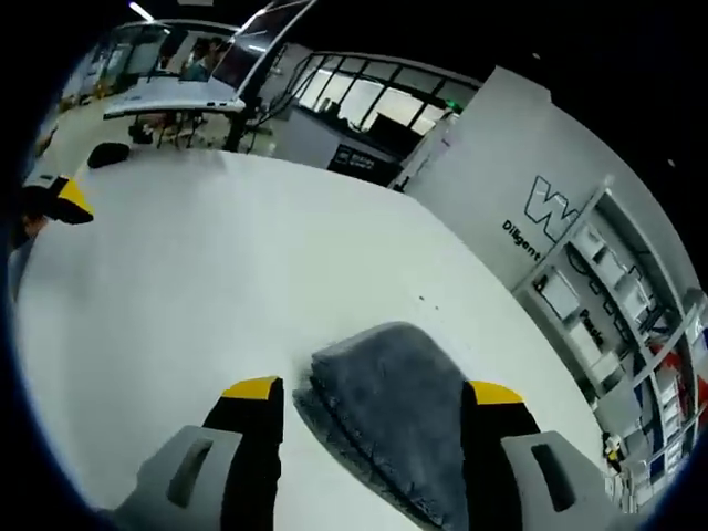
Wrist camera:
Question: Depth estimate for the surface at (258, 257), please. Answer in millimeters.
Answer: I'd estimate 258 mm.

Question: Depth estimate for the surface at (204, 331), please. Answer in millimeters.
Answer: I'd estimate 158 mm.

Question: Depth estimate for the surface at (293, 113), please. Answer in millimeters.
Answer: I'd estimate 2189 mm.

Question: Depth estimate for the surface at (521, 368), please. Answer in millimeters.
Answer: I'd estimate 404 mm.

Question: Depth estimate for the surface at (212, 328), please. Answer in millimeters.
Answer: I'd estimate 166 mm.

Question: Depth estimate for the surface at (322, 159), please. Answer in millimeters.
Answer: I'd estimate 2023 mm.

